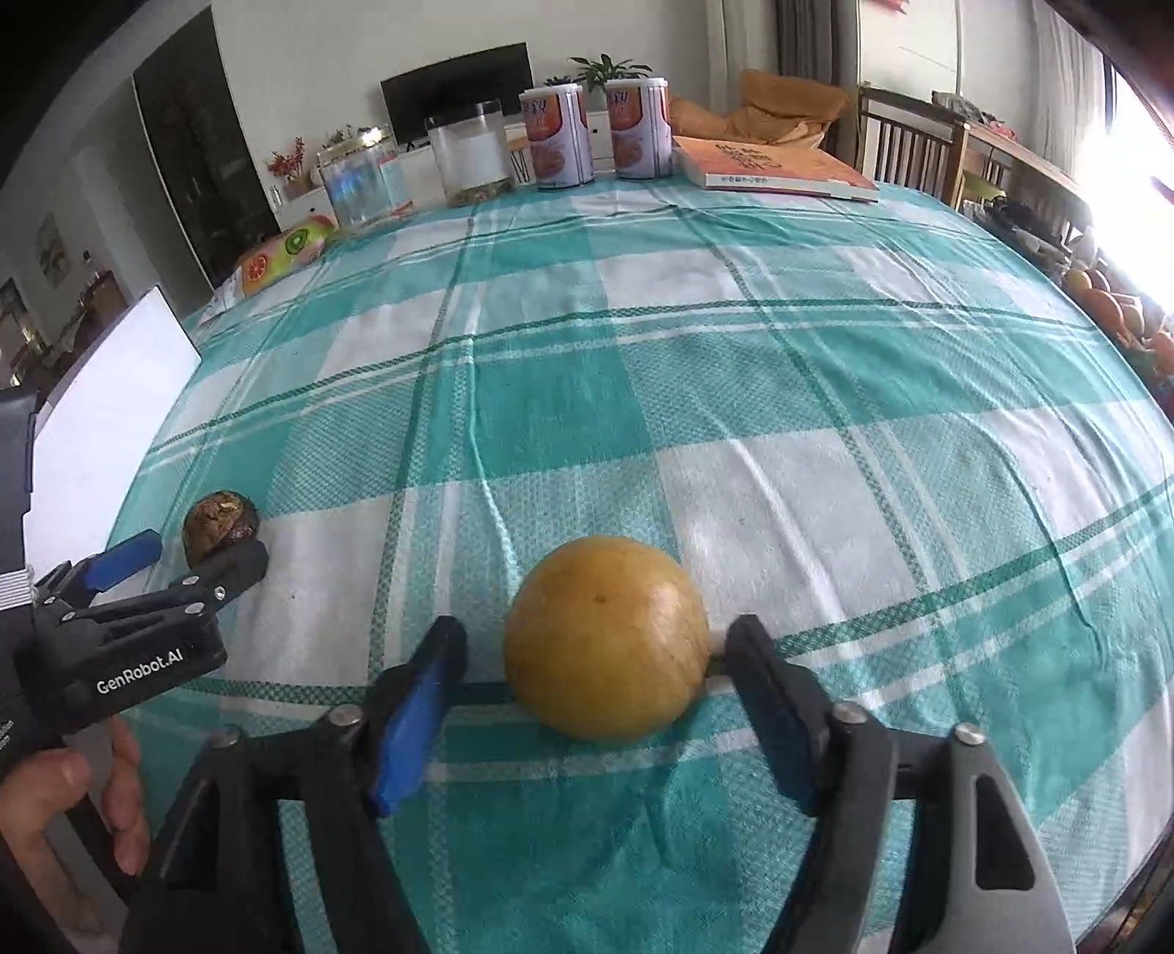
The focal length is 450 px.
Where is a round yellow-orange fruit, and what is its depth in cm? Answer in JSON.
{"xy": [604, 637], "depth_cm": 8.2}
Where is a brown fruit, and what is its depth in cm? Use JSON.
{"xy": [220, 522], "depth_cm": 14.2}
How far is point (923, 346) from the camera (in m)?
0.19
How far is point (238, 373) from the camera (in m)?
0.26
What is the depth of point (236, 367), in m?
0.27
